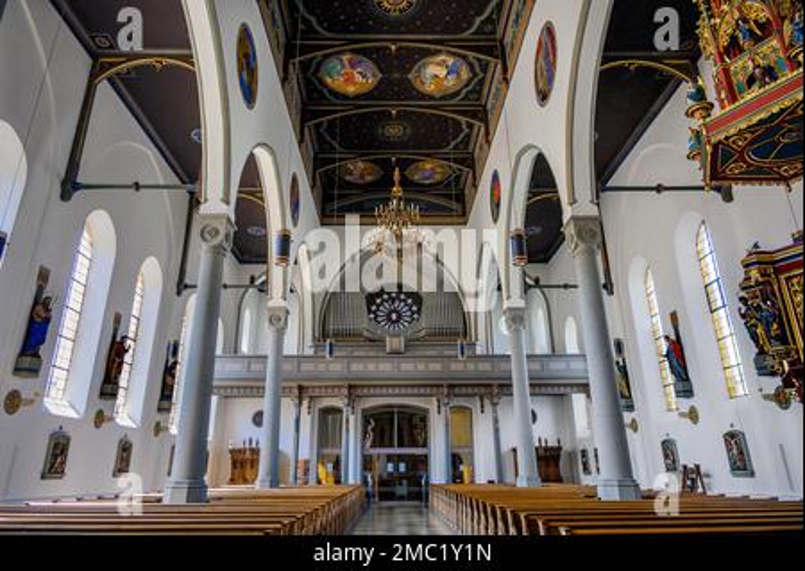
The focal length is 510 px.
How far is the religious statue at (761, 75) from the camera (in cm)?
433.6
